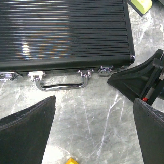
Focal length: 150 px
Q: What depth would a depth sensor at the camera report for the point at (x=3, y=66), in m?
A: approximately 0.262 meters
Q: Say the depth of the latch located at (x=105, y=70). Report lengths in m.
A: approximately 0.297 meters
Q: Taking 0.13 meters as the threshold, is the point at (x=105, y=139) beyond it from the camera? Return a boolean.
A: true
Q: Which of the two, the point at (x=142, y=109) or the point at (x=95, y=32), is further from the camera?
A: the point at (x=95, y=32)
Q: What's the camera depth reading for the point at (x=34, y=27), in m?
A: approximately 0.275 meters
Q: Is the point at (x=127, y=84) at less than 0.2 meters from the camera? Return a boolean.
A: false
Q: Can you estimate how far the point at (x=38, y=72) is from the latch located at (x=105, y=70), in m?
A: approximately 0.129 meters
